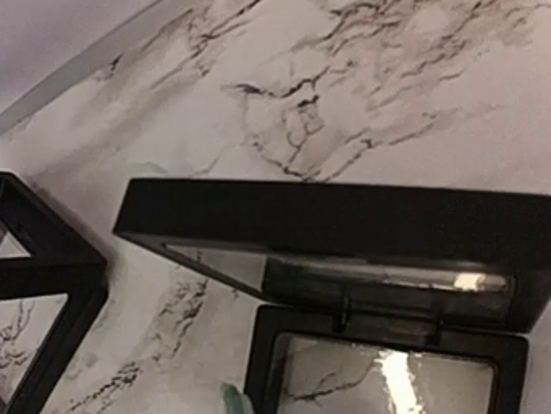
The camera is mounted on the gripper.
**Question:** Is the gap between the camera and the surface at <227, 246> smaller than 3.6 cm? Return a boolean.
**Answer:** false

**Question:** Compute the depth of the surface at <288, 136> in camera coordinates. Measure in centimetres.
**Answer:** 16.8 cm

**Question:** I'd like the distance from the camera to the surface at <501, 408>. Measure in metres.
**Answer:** 0.116 m

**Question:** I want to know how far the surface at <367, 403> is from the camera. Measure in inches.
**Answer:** 5.4 in

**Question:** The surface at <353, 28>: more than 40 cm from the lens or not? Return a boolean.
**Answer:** false

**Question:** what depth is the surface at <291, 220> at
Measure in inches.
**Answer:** 3.1 in

